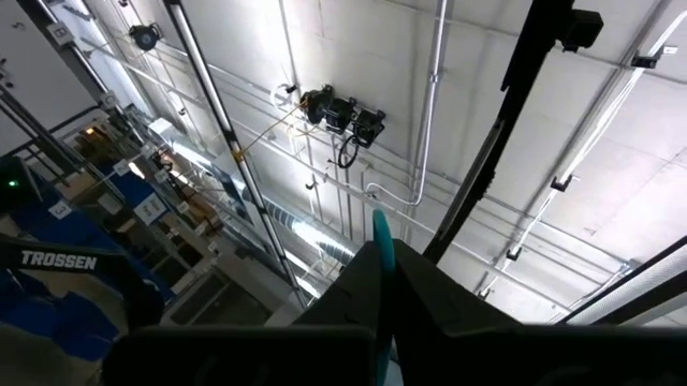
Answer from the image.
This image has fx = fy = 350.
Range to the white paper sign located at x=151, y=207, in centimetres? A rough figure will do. approximately 289 cm
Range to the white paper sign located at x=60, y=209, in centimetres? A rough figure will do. approximately 247 cm
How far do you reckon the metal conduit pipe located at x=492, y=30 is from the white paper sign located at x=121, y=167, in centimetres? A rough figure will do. approximately 270 cm
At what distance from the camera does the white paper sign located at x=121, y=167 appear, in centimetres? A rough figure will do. approximately 266 cm
